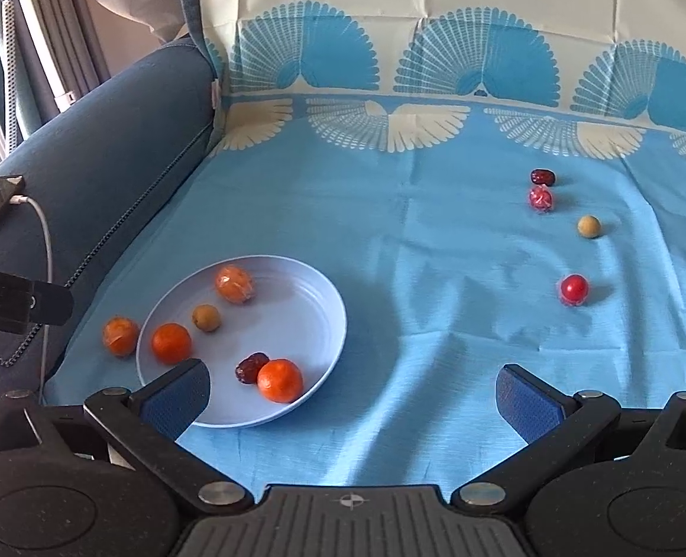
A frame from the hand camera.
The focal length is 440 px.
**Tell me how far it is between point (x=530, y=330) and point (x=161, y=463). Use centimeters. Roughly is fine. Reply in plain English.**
Point (x=530, y=330) and point (x=161, y=463) are 37cm apart.

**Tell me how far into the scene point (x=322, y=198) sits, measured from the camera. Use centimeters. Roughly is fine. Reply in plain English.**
The range from the camera to point (x=322, y=198) is 56cm.

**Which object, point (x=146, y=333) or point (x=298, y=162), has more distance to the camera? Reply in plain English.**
Depth comparison of point (x=146, y=333) and point (x=298, y=162): the farther is point (x=298, y=162).

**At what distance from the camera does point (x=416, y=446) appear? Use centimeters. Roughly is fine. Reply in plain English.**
The depth of point (x=416, y=446) is 31cm.

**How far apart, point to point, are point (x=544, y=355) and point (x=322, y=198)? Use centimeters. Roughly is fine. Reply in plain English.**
Measured in 3D, the distance from point (x=544, y=355) to point (x=322, y=198) is 33cm.

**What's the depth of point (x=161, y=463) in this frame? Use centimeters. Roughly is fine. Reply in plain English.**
From the viewpoint of this photo, point (x=161, y=463) is 7cm away.

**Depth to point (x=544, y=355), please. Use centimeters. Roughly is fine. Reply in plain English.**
Point (x=544, y=355) sits 35cm from the camera.

